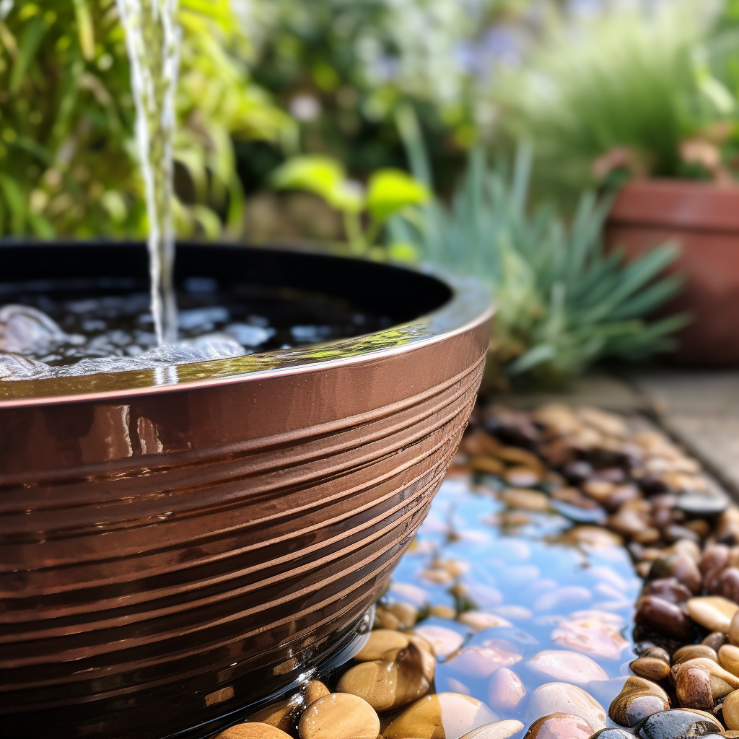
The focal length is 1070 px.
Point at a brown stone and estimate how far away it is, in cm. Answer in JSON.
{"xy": [638, 701], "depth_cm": 59.3}
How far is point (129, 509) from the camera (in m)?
0.491
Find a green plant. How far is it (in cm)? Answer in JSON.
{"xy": [543, 272], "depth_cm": 116.8}
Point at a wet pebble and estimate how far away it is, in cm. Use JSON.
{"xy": [390, 678], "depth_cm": 60.5}
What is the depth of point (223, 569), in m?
0.514
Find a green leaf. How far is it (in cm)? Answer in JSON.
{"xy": [320, 181], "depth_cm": 120.2}
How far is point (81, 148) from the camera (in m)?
1.007
